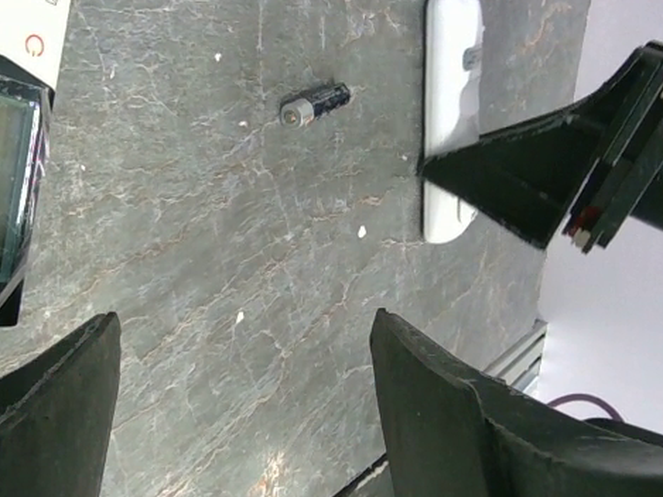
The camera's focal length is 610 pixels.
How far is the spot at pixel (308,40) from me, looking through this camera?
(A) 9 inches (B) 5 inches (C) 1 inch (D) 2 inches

A

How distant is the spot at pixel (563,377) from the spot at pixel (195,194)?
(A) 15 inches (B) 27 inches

B

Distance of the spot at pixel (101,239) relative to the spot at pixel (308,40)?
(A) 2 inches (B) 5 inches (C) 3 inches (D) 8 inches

B

